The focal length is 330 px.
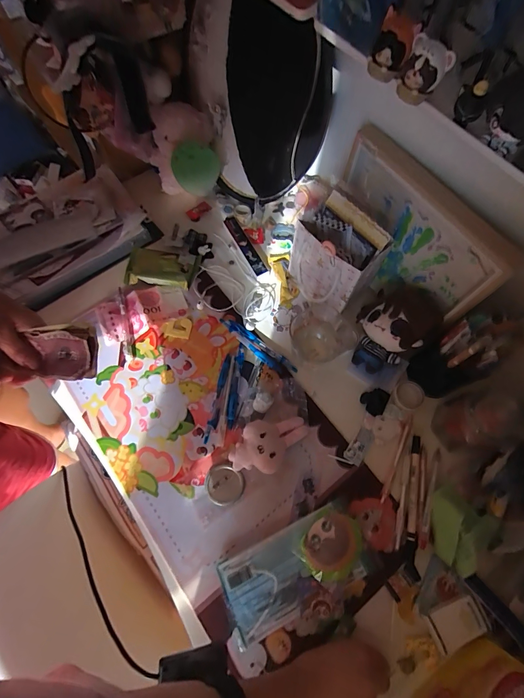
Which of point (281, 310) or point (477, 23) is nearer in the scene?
point (477, 23)

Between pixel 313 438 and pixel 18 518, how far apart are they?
0.423m

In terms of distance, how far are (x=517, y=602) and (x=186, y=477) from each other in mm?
445

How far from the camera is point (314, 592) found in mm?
428

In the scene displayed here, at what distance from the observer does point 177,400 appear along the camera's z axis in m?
0.524

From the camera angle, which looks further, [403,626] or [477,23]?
[403,626]

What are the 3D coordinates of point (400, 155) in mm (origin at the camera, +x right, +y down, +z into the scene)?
(179, -251, 432)

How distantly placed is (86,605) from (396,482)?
45.4 centimetres

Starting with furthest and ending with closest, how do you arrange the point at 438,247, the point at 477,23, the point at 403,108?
the point at 438,247
the point at 403,108
the point at 477,23

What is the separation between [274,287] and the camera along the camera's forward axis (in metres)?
0.607

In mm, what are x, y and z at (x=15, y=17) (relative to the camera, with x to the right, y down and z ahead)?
(-517, -695, 697)

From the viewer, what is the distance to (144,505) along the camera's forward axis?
0.463 metres

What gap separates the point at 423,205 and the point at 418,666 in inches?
22.58

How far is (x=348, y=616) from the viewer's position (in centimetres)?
42.6

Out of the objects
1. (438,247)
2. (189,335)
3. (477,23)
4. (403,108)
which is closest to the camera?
(477,23)

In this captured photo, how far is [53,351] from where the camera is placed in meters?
0.382

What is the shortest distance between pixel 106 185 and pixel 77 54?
0.868 ft

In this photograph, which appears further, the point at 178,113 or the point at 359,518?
the point at 178,113

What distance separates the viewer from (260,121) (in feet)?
2.005

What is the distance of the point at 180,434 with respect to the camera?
0.498 metres

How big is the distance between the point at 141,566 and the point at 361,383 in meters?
0.490

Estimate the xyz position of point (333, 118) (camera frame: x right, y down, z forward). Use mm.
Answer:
(109, -348, 503)

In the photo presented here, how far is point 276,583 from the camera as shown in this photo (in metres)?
0.431
